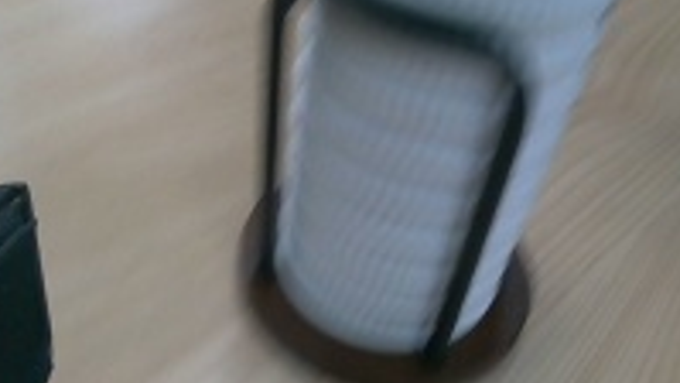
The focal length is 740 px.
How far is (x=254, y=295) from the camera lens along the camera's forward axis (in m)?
0.249

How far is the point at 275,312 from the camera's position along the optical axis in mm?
244

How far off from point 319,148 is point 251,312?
0.254 ft

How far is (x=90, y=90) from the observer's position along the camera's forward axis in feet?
1.113

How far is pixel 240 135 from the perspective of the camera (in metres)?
0.330

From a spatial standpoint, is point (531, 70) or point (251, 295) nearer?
point (531, 70)

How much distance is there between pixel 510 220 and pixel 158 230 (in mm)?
135

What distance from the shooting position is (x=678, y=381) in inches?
10.16

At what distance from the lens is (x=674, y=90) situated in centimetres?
40.8

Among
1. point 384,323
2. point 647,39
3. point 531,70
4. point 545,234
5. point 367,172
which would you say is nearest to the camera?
point 531,70

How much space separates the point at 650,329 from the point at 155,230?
190mm

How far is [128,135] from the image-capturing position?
32.0cm

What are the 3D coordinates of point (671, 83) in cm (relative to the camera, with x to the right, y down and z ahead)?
(18.4, -6.0, 41.3)

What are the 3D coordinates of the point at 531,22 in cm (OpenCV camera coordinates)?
(4.2, -3.7, 16.4)

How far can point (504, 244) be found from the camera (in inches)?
8.76

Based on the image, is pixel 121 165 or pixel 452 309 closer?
pixel 452 309

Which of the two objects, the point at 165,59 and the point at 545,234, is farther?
the point at 165,59

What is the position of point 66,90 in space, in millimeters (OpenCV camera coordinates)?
(-123, -45, 337)

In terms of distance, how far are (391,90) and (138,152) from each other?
164mm

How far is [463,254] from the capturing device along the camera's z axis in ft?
0.659

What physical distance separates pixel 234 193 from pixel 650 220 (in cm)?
18.0

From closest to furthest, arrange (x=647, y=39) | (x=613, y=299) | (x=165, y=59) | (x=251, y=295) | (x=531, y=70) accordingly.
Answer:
(x=531, y=70) → (x=251, y=295) → (x=613, y=299) → (x=165, y=59) → (x=647, y=39)

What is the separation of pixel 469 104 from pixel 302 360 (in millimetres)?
104
